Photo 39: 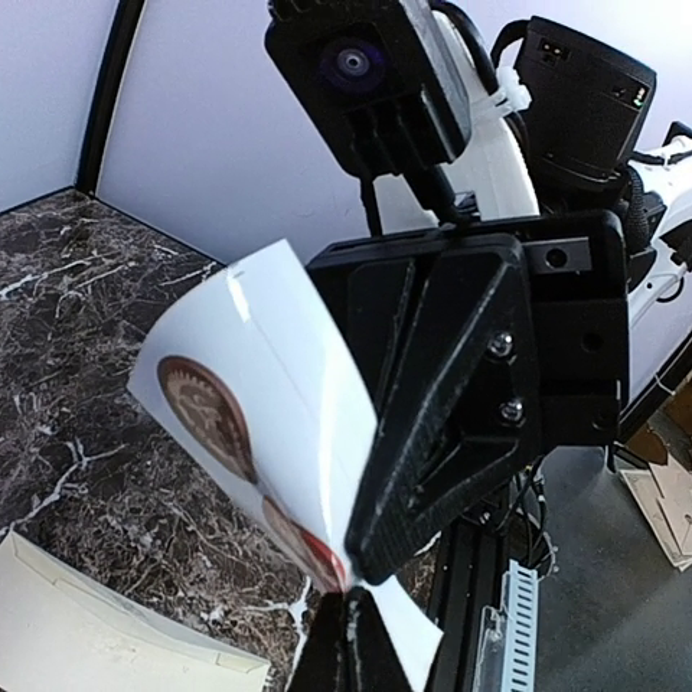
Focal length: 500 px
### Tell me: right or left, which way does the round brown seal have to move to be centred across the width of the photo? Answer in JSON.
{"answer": "right"}

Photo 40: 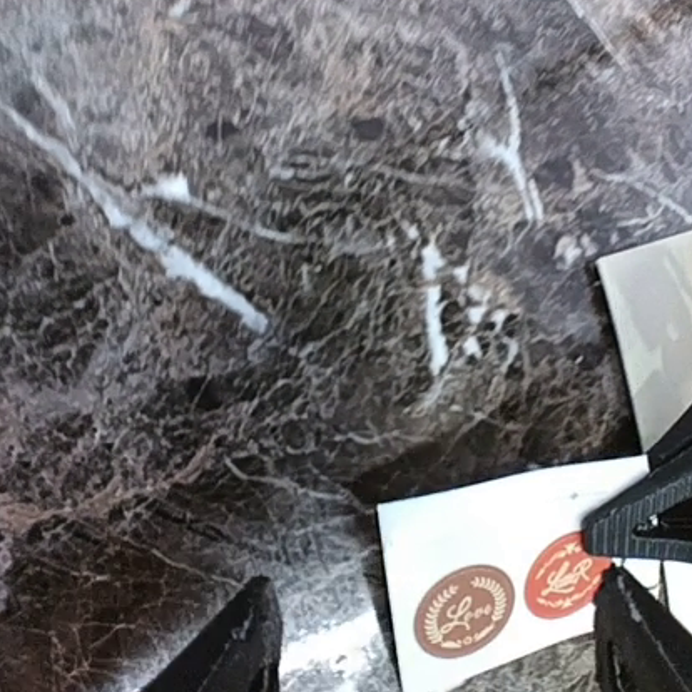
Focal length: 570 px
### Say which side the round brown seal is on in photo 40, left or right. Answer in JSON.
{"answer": "right"}

